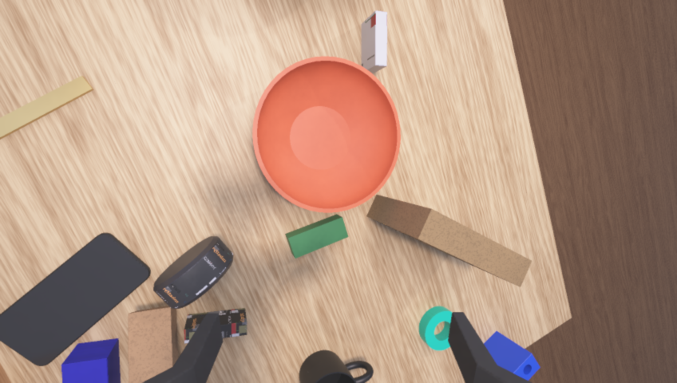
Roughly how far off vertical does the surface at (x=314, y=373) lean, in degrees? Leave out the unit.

2

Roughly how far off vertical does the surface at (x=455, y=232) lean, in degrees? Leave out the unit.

90

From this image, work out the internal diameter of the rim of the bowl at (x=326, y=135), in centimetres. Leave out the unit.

17.6

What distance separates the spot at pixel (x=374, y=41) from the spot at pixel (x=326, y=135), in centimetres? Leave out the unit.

13.2

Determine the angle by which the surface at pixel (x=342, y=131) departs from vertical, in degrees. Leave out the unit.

90

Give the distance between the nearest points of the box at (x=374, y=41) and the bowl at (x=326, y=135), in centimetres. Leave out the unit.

1.4

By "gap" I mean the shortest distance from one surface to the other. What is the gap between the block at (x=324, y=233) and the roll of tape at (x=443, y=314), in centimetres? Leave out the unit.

19.8

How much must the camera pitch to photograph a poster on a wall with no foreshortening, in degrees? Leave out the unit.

71

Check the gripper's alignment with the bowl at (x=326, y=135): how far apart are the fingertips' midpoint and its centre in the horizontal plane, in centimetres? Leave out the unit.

12.2

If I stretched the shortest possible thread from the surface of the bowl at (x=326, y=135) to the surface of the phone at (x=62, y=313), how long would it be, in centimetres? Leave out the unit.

17.6

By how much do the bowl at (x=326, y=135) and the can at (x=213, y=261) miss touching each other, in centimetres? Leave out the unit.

8.4

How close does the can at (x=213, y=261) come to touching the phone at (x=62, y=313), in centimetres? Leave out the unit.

2.0

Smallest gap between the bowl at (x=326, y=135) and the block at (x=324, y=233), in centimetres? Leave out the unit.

2.2

